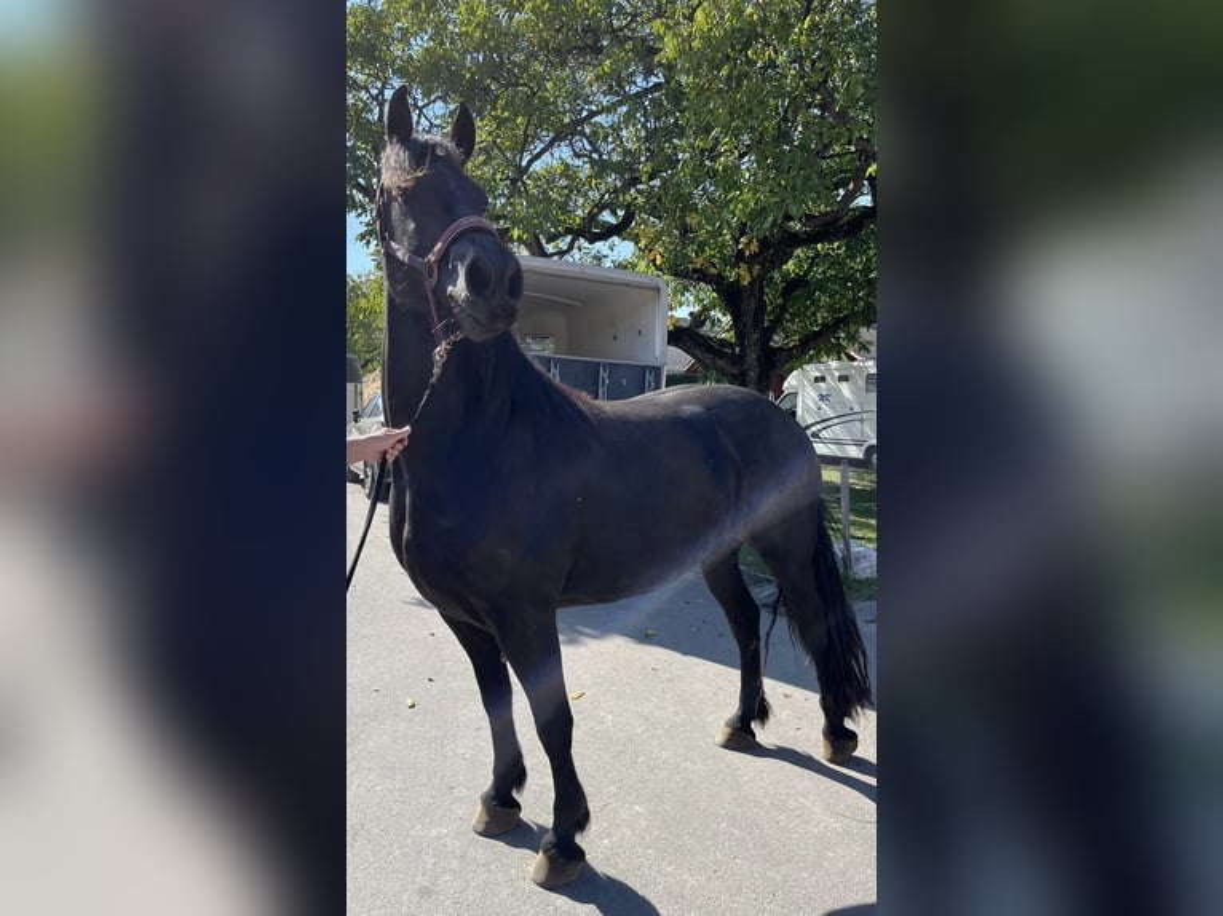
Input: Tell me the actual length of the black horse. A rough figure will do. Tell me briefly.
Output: Roughly 2.4m.
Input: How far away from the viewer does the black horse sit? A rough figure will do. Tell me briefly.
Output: 2.8m from the camera.
